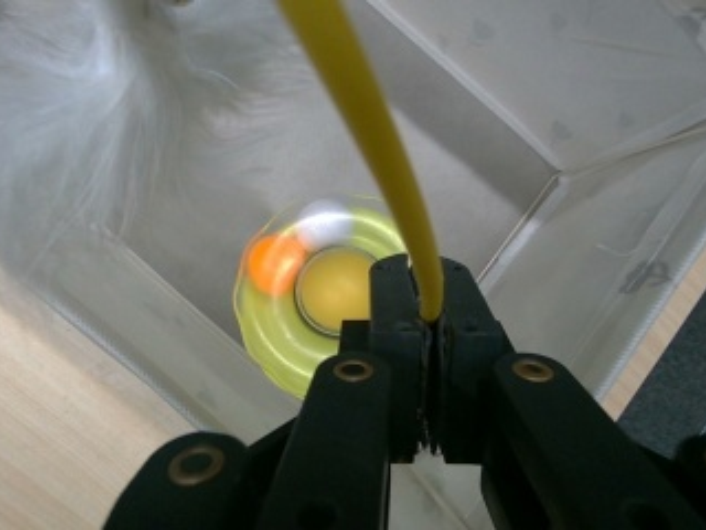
Prompt: Which is the more distant of the spot at pixel (497, 157) and the spot at pixel (554, 332)? Use a full sentence.
Response: Looking at the spot at pixel (497, 157) and the spot at pixel (554, 332), the one further back is the spot at pixel (497, 157).

Prompt: Give me the range from the camera to the spot at pixel (87, 69). (in inches) Use a full sentence.
Response: The spot at pixel (87, 69) lies at roughly 14.1in from the camera.

Prompt: In the actual world, the spot at pixel (612, 56) is how far from the spot at pixel (437, 480)? (in inches) Use a full sentence.
Response: The distance of the spot at pixel (612, 56) from the spot at pixel (437, 480) is about 9.9in.

Prompt: What's the camera depth reading for the spot at pixel (245, 155)? (in inches) Use a full sentence.
Response: The z-distance from the camera to the spot at pixel (245, 155) is 14.3in.

